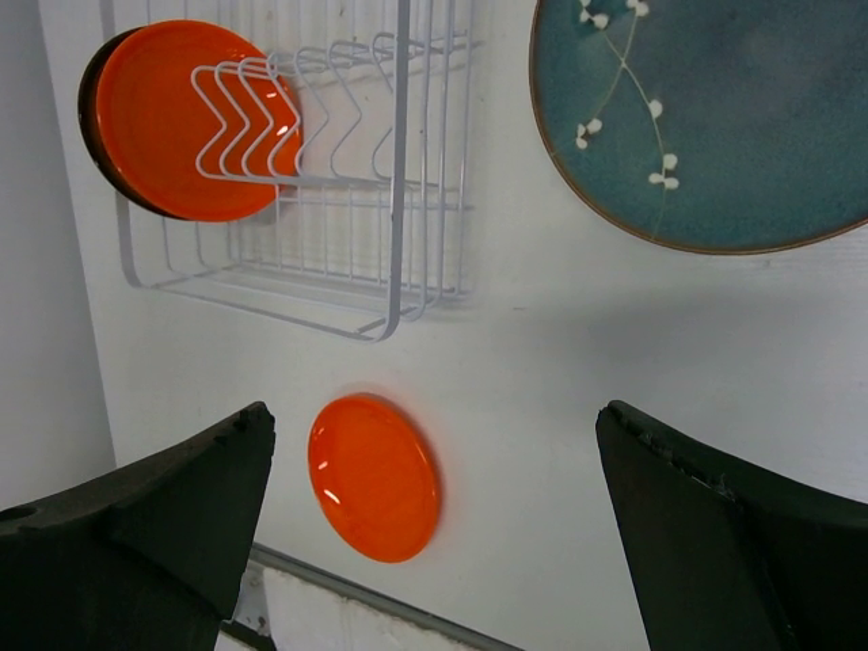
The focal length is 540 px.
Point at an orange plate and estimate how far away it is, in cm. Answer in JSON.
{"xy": [369, 457], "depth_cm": 47.0}
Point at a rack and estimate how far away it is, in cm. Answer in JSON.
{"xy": [354, 251], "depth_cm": 45.1}
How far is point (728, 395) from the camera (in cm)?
30.3
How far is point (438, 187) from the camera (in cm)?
39.1
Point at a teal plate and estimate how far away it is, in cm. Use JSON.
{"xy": [703, 122], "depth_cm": 27.1}
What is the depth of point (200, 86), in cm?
40.4
